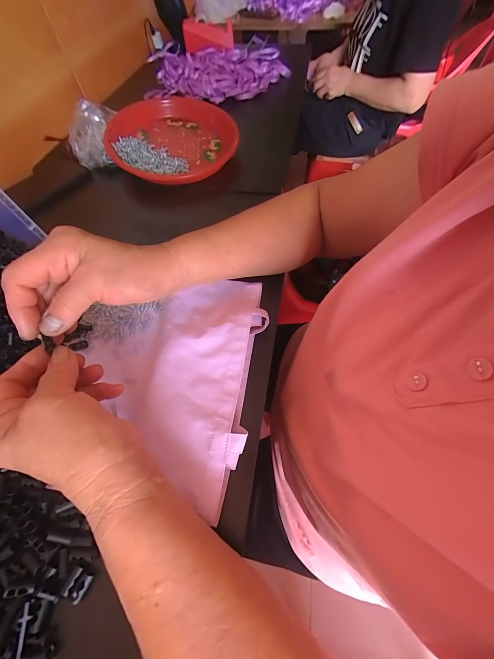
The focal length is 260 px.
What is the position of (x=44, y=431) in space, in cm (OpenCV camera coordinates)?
(-12.3, 6.2, 15.8)

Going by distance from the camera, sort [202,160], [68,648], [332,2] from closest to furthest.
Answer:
[68,648], [202,160], [332,2]

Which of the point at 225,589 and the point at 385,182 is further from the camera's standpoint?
the point at 385,182

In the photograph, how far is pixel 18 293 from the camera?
0.622 ft

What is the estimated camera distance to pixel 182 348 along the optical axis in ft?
0.926

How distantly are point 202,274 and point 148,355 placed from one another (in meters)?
0.110

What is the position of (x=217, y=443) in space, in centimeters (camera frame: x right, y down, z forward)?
(-2.6, 10.2, 23.2)

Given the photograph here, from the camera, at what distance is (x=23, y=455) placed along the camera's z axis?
15.5cm

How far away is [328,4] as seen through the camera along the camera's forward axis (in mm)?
1089

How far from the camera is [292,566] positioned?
370mm

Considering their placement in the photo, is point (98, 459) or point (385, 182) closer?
point (98, 459)

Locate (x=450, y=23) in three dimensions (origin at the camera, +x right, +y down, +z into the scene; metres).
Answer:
(0.559, -0.841, 0.718)

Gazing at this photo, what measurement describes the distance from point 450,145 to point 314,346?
0.190 metres

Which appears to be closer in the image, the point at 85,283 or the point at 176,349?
the point at 85,283

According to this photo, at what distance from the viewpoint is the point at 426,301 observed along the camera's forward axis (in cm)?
18.9

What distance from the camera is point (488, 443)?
0.456 feet

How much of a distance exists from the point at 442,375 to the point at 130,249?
247 mm

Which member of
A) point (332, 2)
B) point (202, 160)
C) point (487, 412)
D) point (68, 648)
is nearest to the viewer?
point (487, 412)

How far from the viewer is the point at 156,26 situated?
2.587 feet

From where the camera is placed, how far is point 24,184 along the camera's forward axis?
0.474 meters

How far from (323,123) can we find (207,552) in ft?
4.058

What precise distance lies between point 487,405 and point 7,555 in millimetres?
349

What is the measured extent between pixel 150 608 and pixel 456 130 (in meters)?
0.338
